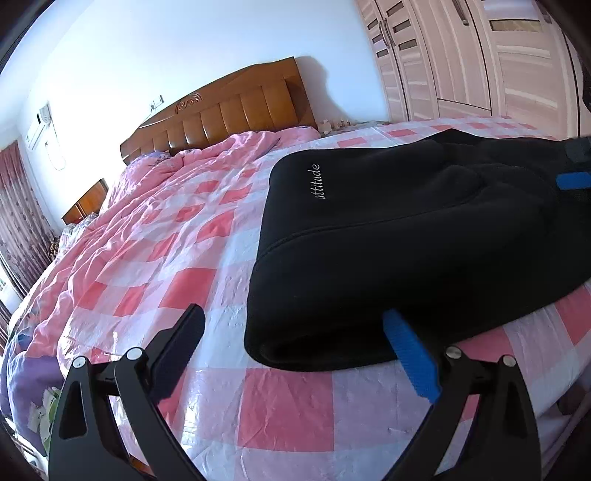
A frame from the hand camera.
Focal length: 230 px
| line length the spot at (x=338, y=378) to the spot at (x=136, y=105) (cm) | 244.9 |
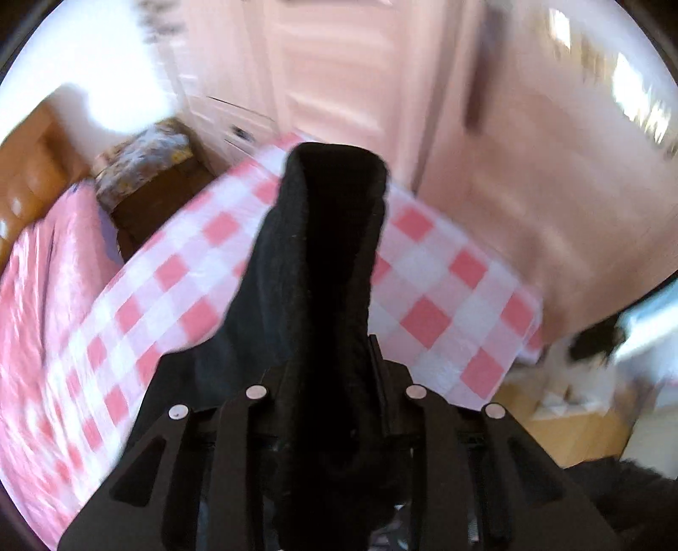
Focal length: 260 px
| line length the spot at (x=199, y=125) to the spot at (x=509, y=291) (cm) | 131.4 |
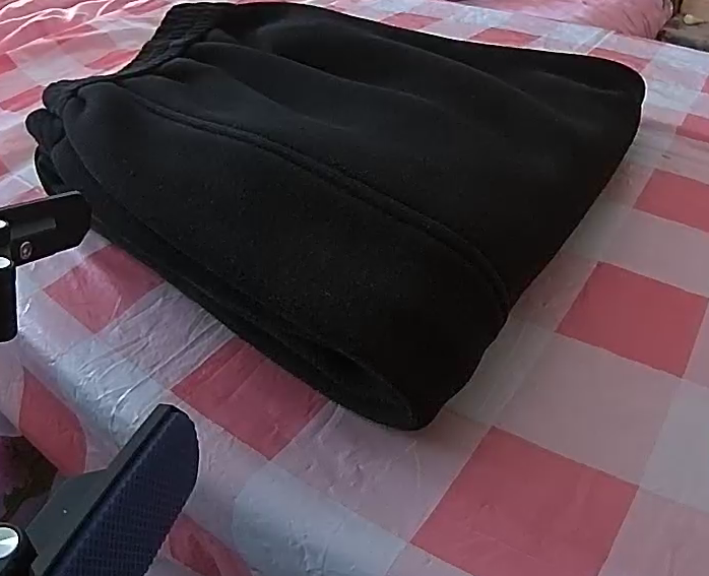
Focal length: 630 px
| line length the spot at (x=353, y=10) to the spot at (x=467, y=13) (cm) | 13.4 |
